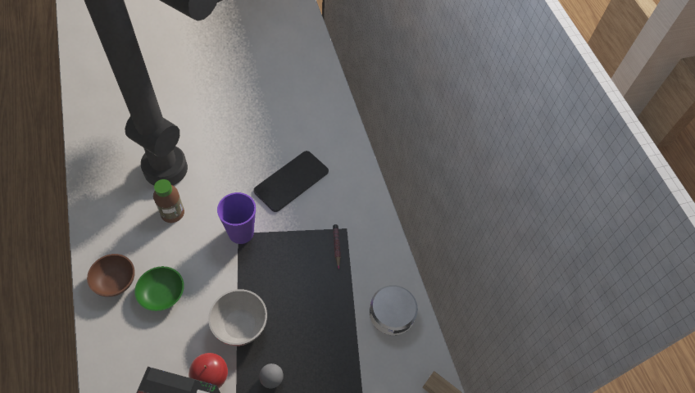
[request] Looking at this photo, what's the depth of the bowl at (238, 317) (centimeters)? Number only.
[reply] 107.0
[request] The pencil at (337, 244) and the bowl at (238, 317): distance (centimeters)? Number only.
[reply] 22.9
[request] which is deeper the pencil at (337, 244) or the ball at (270, 376)
[reply] pencil
[request] Now find how far the bottle at (168, 201) is from point (152, 116). [centimeters] Number only.
[reply] 16.0
[request] Of the two, point (149, 59) and the bottle at (168, 201), which one is farther back?
[reply] point (149, 59)
[request] From the camera, how far is point (165, 248) (centimeters)? Number only.
[reply] 113.7
[request] Find the depth of point (433, 277). [centimeters] Number only.
[reply] 176.2
[request] how far away is point (149, 59) from point (237, 309)
[centimeters] Number only.
[reply] 65.7
